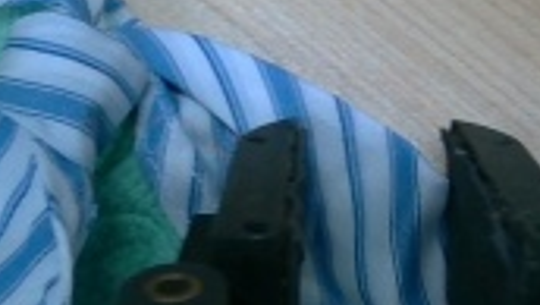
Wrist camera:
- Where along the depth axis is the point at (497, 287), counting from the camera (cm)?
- 8 cm.
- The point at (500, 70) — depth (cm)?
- 11 cm.
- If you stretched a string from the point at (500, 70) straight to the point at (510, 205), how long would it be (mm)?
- 46 mm.
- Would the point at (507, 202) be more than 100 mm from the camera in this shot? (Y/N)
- N.
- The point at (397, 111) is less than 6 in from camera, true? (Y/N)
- Y.
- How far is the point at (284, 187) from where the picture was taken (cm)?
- 8 cm.
